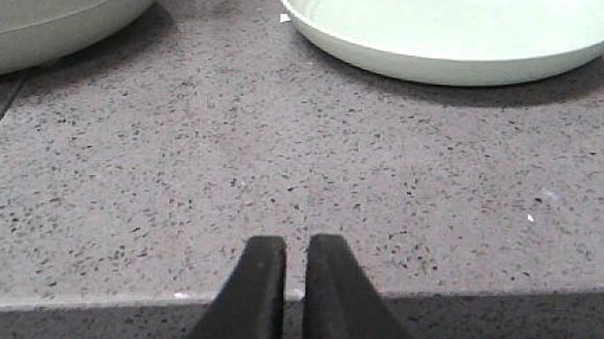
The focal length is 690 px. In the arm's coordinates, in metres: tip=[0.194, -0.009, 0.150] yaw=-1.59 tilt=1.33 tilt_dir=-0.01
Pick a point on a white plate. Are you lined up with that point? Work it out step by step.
White plate: pixel (426, 4)
Where the gripper would land if it went straight down: (300, 288)
Error right in the picture ≈ 0.079 m
Error up in the picture ≈ 0.304 m
Picture right, in the arm's axes = (cos(yaw), sin(yaw)) = (cos(-1.59), sin(-1.59)) = (-0.019, -1.000)
Picture up, in the arm's axes = (-sin(yaw), cos(yaw)) = (1.000, -0.019)
Move = error right × picture right + error up × picture up = 0.079 × (-0.019, -1.000) + 0.304 × (1.000, -0.019) = (0.302, -0.085) m
Goal = tip + move = (0.194, -0.009) + (0.302, -0.085) = (0.496, -0.094) m
Distance to move = √(0.302² + (-0.085)²) = 0.314 m
Lined up (within 0.02 m)? 0.314 ≥ 0.02, so no
